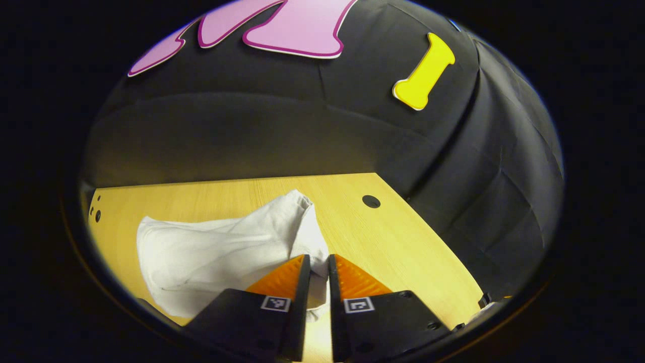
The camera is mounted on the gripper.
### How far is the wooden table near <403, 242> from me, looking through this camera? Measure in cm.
33.8 cm.

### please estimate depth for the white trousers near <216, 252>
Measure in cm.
16.2 cm.

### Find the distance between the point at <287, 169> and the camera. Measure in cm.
36.9 cm.

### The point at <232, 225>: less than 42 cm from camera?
Yep.

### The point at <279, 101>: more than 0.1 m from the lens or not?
Yep.

